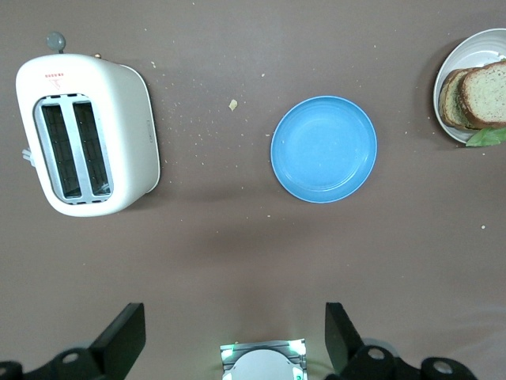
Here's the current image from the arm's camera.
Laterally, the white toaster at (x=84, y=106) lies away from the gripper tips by 23.1 centimeters left.
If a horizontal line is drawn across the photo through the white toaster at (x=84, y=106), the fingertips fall below it.
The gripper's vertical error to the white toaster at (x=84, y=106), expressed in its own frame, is 16.1 centimeters up.
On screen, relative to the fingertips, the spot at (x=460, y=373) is lower.
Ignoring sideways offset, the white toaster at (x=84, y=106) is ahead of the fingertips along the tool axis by 28.0 centimeters.
